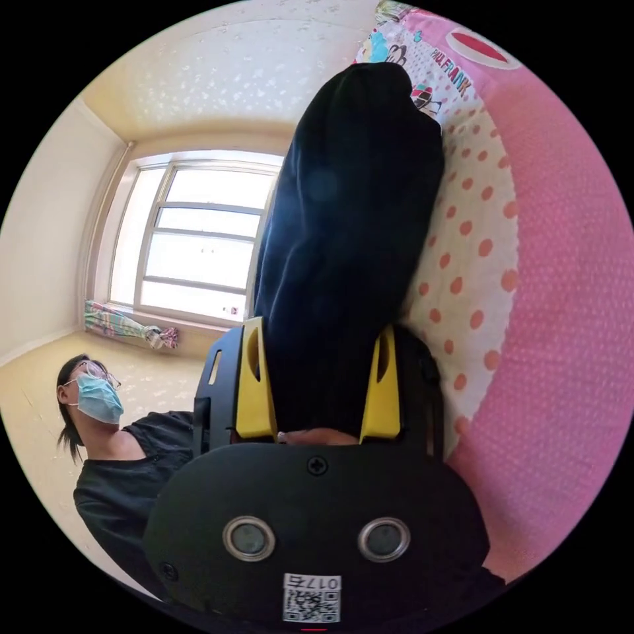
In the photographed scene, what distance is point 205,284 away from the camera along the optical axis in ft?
5.423

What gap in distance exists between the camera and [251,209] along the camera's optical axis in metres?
1.599

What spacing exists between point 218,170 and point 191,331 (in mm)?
1760

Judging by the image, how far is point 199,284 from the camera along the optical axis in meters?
1.642

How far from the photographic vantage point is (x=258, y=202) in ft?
5.307

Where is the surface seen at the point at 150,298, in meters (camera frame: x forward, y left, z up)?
(1.560, 1.845, 0.271)

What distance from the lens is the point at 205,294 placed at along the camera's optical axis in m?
1.671

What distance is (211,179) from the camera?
146.2cm

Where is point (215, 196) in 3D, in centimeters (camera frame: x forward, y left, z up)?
(151.5, 106.6, 134.0)

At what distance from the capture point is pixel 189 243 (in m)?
1.563

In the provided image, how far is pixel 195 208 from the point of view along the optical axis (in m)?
1.490

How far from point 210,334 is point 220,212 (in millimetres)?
1245

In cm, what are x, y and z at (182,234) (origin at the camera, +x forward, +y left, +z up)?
(151.8, 141.1, 93.1)

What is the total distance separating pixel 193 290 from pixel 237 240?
0.688 m

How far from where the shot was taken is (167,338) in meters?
1.387

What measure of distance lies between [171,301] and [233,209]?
117.0 centimetres

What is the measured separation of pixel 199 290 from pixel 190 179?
131.4 centimetres

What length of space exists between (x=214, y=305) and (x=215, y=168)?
1.540 m
